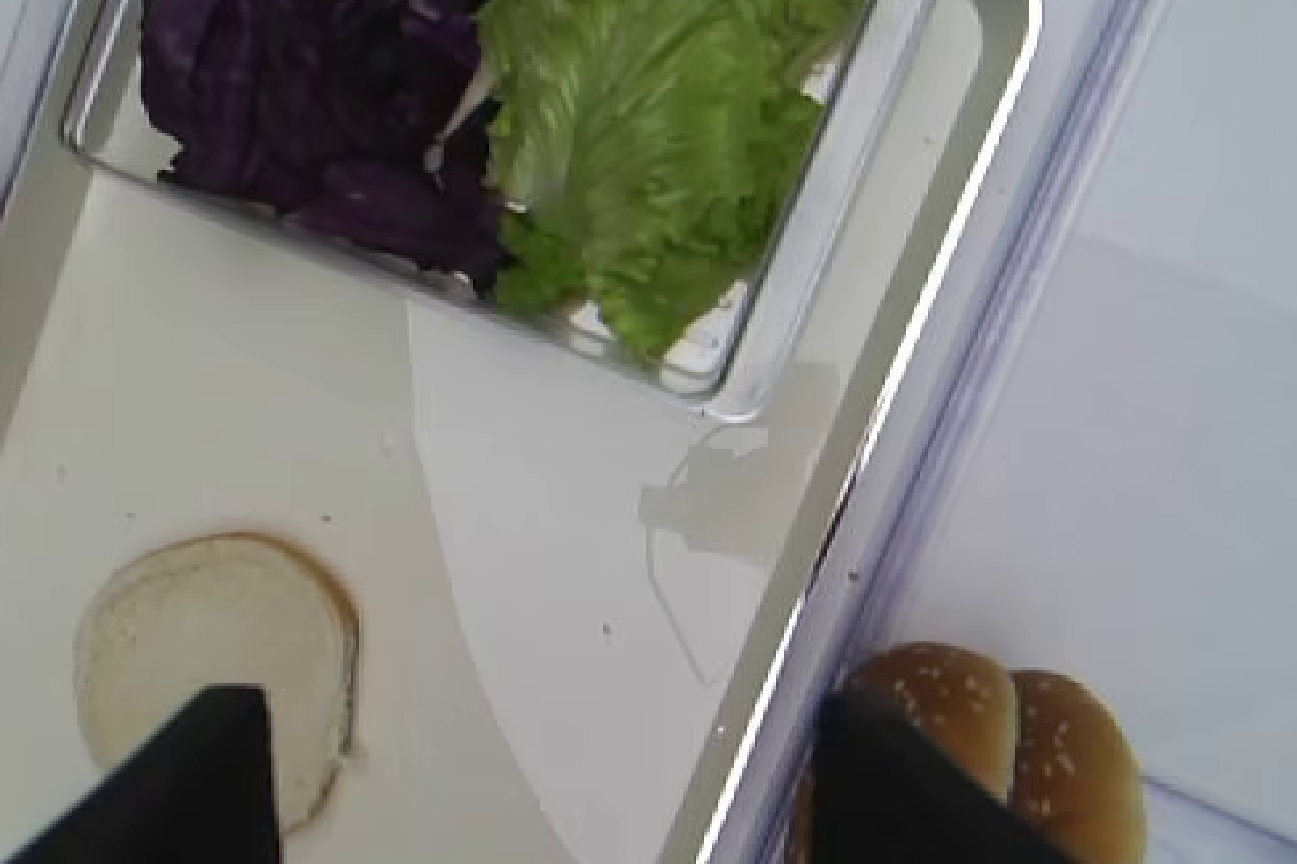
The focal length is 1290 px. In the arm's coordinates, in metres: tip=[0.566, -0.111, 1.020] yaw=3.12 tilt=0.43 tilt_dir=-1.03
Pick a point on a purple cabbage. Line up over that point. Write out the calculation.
Purple cabbage: pixel (306, 43)
Going straight down, the gripper lands at: (747, 538)
Error right in the image ≈ -0.117 m
Error up in the image ≈ 0.133 m
Image right, in the arm's axes = (cos(yaw), sin(yaw)) = (cos(3.12), sin(3.12)) = (-1.000, 0.022)
Image up, in the arm's axes = (-sin(yaw), cos(yaw)) = (-0.022, -1.000)
Move = error right × image right + error up × image up = -0.117 × (-1.000, 0.022) + 0.133 × (-0.022, -1.000) = (0.114, -0.136) m
New position = tip + move = (0.566, -0.111) + (0.114, -0.136) = (0.680, -0.247) m
Length of the move = √(0.114² + (-0.136)²) = 0.177 m
Lined up already (within 0.02 m)? 0.177 ≥ 0.02, so no
